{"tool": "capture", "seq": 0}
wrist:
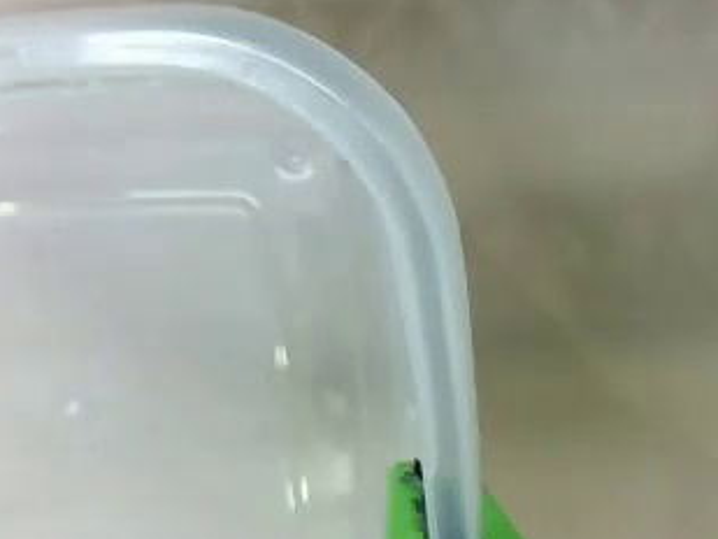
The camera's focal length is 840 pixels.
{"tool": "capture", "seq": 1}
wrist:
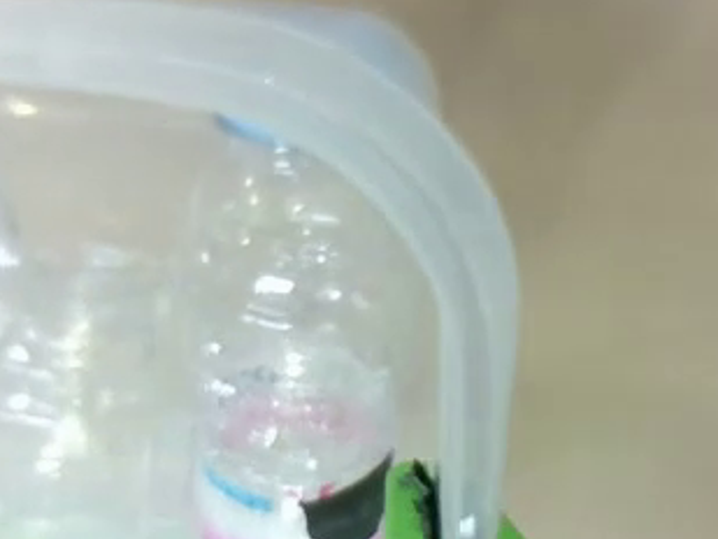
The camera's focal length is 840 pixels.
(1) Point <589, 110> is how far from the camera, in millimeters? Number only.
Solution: 298
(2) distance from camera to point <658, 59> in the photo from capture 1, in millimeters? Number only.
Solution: 285
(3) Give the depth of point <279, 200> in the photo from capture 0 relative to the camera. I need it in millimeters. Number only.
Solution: 197
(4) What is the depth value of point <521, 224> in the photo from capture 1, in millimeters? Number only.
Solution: 321
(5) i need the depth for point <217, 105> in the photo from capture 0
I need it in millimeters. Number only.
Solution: 192
